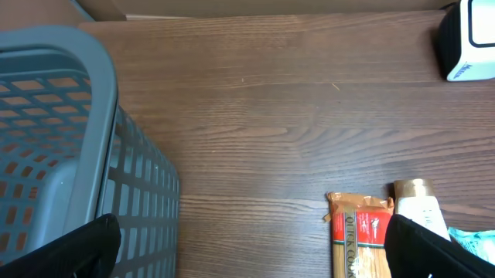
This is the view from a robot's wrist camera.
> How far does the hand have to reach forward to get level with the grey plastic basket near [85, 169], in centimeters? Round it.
5 centimeters.
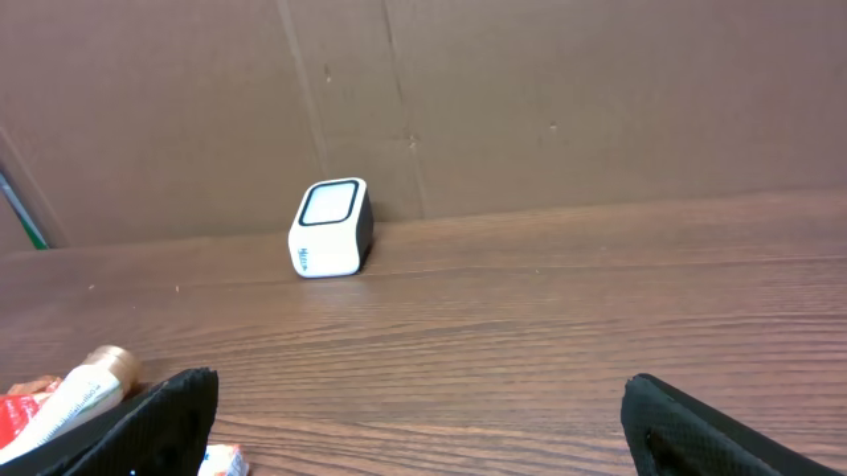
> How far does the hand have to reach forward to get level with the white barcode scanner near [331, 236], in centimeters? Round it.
40 centimeters.
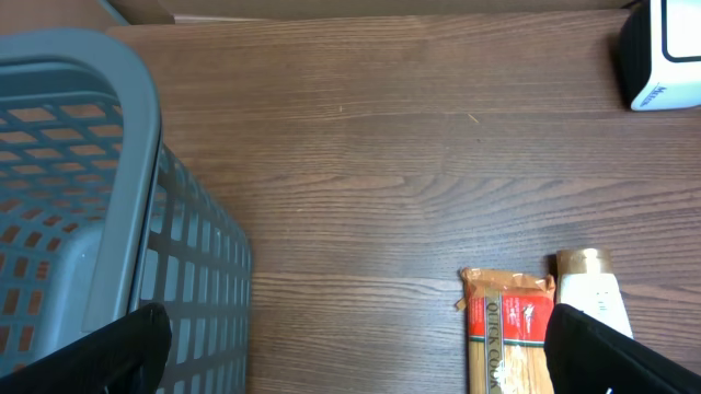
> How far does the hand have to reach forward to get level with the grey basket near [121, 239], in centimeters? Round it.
6 centimeters.
